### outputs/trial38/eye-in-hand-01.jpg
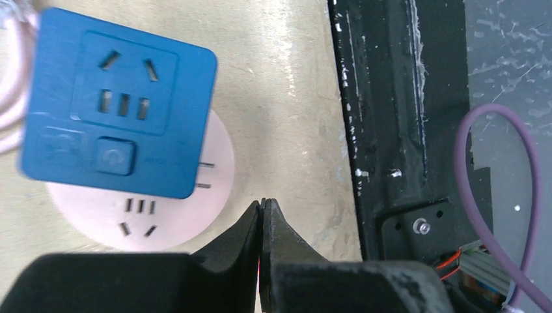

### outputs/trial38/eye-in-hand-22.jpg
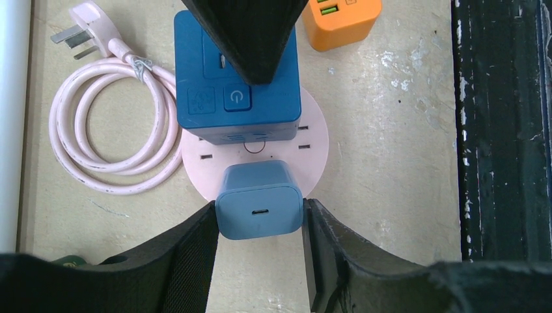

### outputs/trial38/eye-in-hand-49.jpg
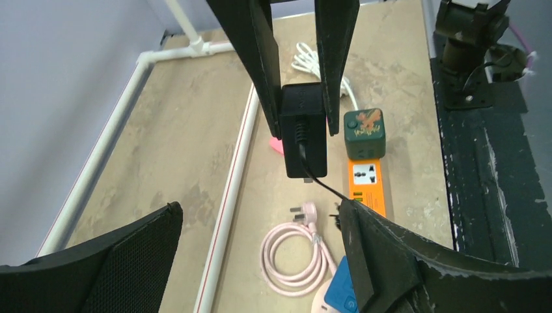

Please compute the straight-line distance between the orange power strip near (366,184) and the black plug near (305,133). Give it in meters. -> 0.309 metres
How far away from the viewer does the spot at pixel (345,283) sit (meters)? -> 0.312 metres
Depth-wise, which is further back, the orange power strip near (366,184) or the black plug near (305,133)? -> The orange power strip
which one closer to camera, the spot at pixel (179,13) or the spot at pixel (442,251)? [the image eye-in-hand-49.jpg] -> The spot at pixel (442,251)
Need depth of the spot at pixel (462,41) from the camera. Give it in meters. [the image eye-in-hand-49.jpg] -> 0.417 metres
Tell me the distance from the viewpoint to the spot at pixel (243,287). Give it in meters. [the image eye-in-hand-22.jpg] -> 0.210 metres
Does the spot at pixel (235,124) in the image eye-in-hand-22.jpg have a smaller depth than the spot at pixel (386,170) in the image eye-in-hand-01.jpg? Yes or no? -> Yes
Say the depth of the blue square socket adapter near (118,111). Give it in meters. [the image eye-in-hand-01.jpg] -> 0.099 metres
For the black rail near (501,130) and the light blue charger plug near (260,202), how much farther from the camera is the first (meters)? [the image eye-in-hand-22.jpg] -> 0.079 metres
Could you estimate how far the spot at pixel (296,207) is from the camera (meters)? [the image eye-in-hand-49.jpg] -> 0.469 metres
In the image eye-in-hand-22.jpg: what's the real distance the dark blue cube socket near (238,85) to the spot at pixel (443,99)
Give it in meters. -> 0.173 metres
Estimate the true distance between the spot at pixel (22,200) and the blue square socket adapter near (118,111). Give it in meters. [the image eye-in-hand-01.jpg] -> 0.130 metres
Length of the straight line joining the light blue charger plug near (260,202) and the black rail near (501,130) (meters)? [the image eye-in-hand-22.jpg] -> 0.200 metres
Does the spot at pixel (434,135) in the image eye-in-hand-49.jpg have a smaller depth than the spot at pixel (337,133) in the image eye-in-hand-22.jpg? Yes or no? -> No
